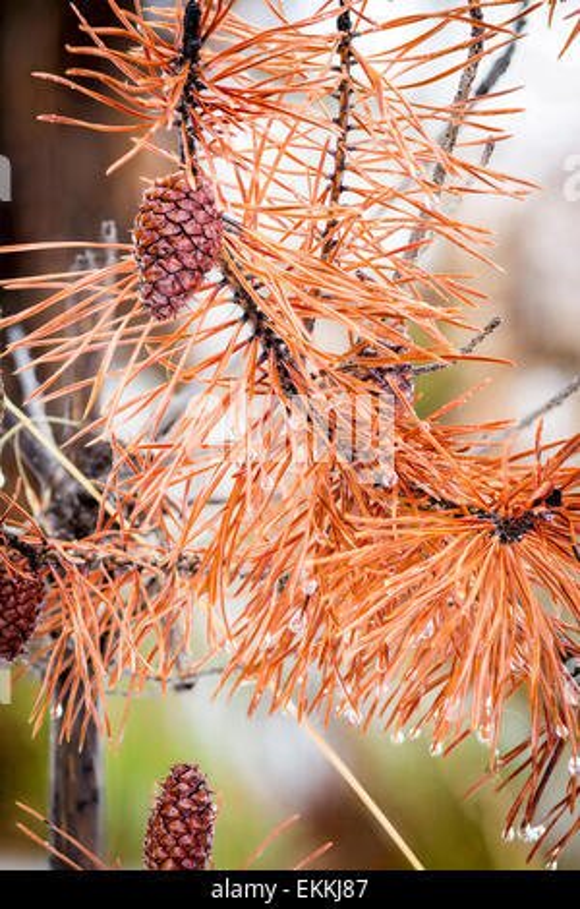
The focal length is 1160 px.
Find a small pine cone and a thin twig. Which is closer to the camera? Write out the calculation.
Small pine cone: at (174, 242), depth ≈ 32.8 cm
Thin twig: at (463, 351), depth ≈ 41.3 cm
Depths: 32.8 < 41.3
Closer: small pine cone
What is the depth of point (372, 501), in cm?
38.9
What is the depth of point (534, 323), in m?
0.523
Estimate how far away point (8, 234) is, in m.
0.520
